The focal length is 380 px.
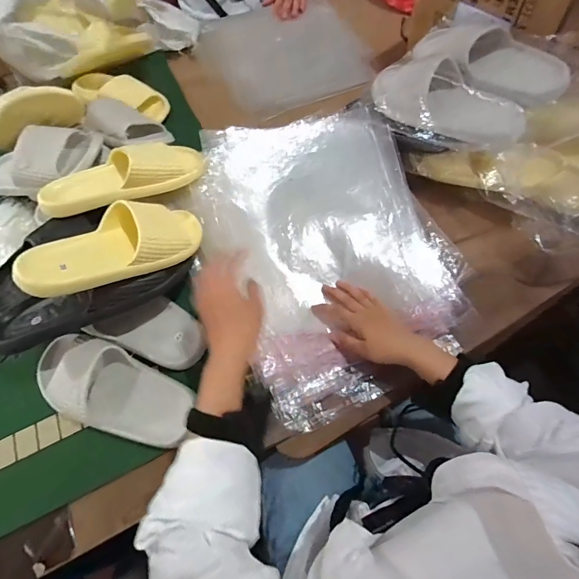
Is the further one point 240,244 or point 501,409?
point 240,244

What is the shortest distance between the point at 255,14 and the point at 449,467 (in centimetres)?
101.7

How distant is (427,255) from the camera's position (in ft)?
1.828

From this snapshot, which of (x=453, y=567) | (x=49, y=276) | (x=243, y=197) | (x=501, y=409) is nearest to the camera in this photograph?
(x=453, y=567)

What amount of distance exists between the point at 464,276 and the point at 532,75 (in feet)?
1.009

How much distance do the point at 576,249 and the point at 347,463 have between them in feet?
1.550

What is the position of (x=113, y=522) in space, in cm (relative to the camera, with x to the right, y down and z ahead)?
(-22.2, 29.4, 50.1)

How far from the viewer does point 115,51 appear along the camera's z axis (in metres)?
0.774

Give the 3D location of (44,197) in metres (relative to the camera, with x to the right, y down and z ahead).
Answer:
(-0.355, -0.134, 0.558)

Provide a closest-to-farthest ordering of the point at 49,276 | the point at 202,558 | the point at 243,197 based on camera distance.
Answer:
1. the point at 202,558
2. the point at 49,276
3. the point at 243,197

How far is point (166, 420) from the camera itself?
0.520m

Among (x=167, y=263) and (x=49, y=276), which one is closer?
(x=49, y=276)

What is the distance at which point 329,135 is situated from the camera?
646 mm

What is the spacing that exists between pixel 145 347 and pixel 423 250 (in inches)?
17.11

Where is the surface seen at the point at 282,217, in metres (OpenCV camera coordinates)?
(-0.010, -0.116, 0.599)

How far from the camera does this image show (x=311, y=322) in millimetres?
554

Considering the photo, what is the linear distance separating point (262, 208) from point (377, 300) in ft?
0.765

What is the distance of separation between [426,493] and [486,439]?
0.091 meters

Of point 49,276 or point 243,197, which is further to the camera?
point 243,197

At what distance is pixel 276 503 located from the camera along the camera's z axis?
553 millimetres

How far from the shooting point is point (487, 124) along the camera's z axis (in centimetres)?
58.3

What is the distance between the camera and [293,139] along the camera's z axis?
638 millimetres

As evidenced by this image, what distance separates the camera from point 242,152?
625 millimetres
